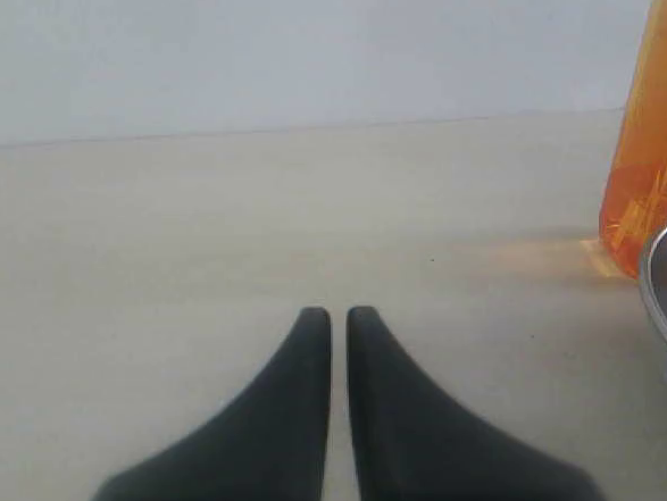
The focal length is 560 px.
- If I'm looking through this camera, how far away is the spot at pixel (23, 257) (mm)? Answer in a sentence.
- Looking through the camera, the spot at pixel (23, 257) is about 444mm away.
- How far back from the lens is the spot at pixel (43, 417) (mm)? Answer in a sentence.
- The spot at pixel (43, 417) has a depth from the camera of 322mm.
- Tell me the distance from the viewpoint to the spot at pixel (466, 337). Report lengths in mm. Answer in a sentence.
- The spot at pixel (466, 337) is at a depth of 365mm.
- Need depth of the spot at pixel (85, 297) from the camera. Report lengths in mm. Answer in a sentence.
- The camera's distance to the spot at pixel (85, 297) comes out to 405mm.
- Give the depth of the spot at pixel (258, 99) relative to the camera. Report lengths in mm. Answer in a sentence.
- The distance between the lens and the spot at pixel (258, 99) is 617mm.
